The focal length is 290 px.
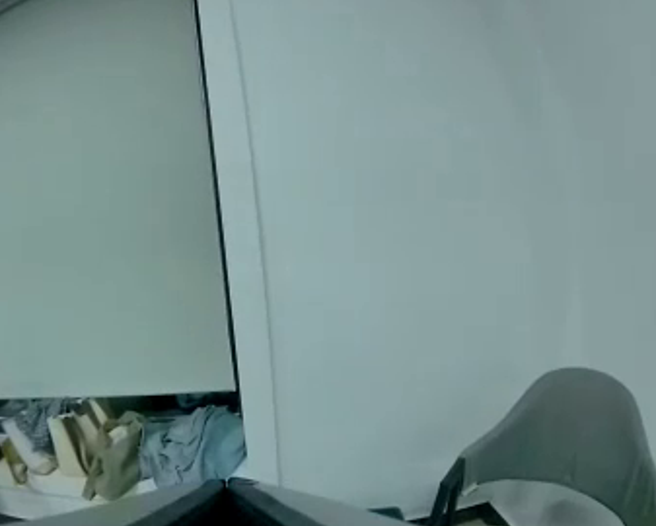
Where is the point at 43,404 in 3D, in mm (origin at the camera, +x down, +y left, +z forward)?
(465, 983, 644)

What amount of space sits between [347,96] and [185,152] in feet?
1.745

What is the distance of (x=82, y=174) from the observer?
0.817 meters

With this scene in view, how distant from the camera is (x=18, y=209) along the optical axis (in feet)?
2.416

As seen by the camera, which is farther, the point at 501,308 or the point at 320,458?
the point at 501,308

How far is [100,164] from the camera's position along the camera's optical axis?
2.746 ft

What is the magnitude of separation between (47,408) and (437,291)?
1.352 m

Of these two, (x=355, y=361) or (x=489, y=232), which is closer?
(x=355, y=361)

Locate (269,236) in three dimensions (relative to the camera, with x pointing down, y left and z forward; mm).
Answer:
(-72, 150, 789)

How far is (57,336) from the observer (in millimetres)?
748

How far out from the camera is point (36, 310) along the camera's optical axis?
731 millimetres

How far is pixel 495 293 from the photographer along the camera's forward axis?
0.962 meters

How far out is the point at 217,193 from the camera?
2.956 ft

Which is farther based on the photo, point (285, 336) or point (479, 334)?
point (479, 334)

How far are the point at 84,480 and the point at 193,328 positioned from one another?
66.9 cm

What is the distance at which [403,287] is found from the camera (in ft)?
2.881

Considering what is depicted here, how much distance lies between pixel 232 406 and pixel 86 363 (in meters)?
0.584

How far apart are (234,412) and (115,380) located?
1.512ft

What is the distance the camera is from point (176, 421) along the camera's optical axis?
892 millimetres

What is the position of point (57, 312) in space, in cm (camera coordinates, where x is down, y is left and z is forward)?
(13.2, 94.2, 75.6)

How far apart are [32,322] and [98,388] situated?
374 millimetres
